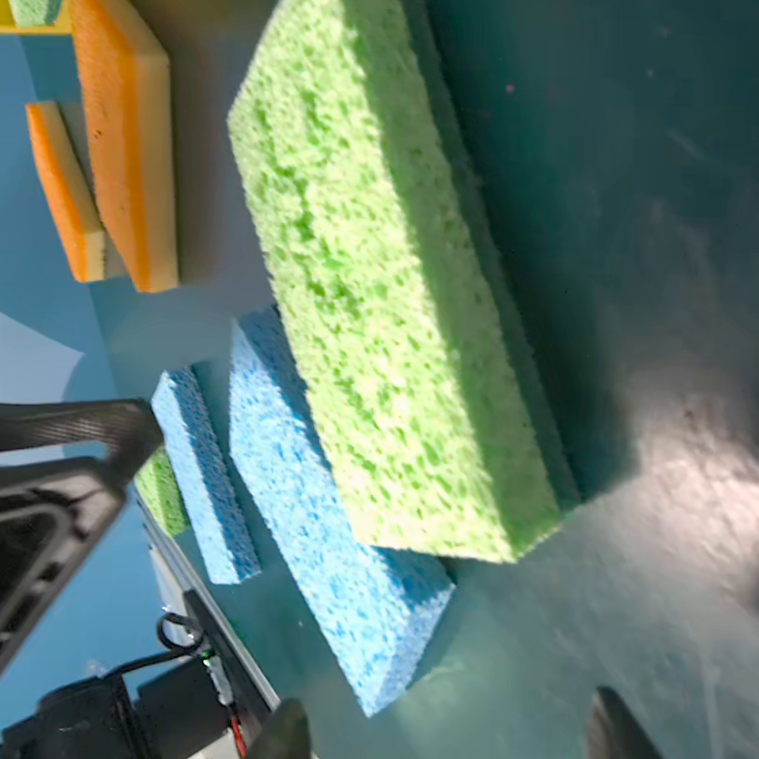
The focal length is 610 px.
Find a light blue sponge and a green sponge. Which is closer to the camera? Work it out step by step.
Light blue sponge: at (372, 592), depth ≈ 17.8 cm
Green sponge: at (349, 179), depth ≈ 12.0 cm
Comparison: 12.0 < 17.8
Closer: green sponge
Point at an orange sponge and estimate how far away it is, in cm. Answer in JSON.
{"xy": [124, 65], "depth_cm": 24.4}
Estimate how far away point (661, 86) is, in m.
0.089
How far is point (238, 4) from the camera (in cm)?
18.8
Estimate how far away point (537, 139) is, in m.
0.109
